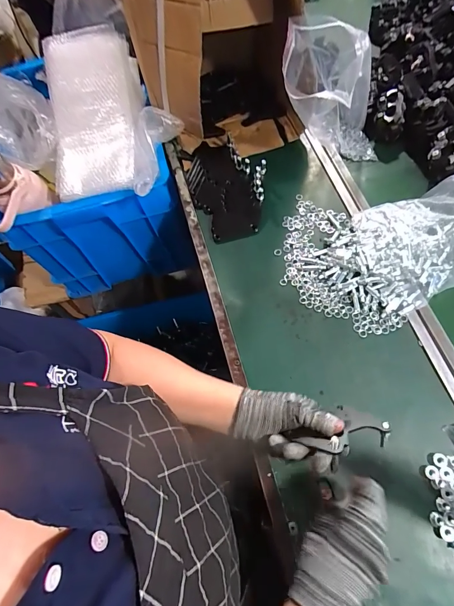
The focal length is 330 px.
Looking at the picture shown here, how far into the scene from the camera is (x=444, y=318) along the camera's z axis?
497 mm

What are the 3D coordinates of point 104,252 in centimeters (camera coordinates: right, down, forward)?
(-28.7, -11.5, 81.5)

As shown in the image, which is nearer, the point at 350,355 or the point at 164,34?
the point at 350,355

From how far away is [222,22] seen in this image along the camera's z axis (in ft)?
1.96

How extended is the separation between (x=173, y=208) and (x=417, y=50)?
599mm

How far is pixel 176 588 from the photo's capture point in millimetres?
223

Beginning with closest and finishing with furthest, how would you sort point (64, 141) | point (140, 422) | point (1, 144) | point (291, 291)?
point (140, 422), point (291, 291), point (64, 141), point (1, 144)

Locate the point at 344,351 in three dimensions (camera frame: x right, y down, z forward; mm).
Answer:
(179, 75, 484)

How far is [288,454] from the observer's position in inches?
13.60

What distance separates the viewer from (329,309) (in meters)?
0.52

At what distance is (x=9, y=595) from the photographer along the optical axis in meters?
0.17

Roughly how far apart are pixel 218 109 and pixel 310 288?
529mm

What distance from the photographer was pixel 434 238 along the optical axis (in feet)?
1.67

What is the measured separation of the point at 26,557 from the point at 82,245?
2.257 ft

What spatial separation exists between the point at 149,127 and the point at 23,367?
58.3cm

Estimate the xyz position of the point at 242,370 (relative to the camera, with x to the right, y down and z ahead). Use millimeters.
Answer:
(25, 103, 493)

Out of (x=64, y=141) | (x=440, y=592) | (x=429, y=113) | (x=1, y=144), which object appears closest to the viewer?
(x=440, y=592)

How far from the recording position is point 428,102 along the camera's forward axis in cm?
63.4

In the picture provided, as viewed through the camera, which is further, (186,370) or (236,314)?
(236,314)

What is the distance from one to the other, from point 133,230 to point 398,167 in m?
0.57

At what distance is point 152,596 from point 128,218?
662 millimetres

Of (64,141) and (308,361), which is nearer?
(308,361)

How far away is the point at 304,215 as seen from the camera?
614mm
